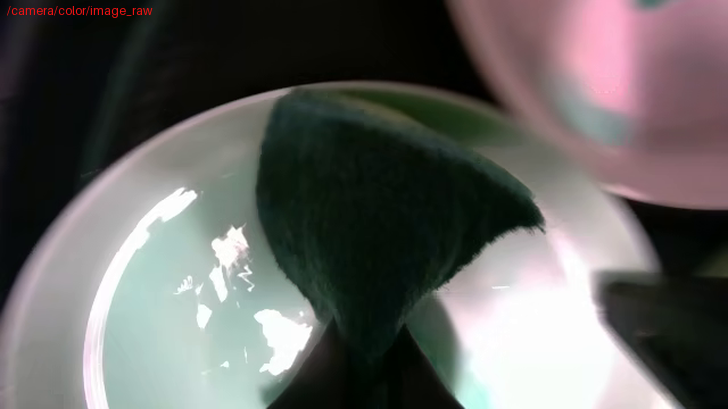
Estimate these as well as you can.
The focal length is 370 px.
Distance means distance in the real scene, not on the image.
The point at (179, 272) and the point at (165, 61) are 59 mm apart.
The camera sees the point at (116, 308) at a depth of 110 mm.
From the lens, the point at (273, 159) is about 94 mm away.
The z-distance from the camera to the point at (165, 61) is 96 mm.
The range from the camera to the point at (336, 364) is 68 mm.
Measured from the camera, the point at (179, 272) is 108 mm away.
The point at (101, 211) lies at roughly 102 mm from the camera.
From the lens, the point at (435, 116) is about 100 mm away.
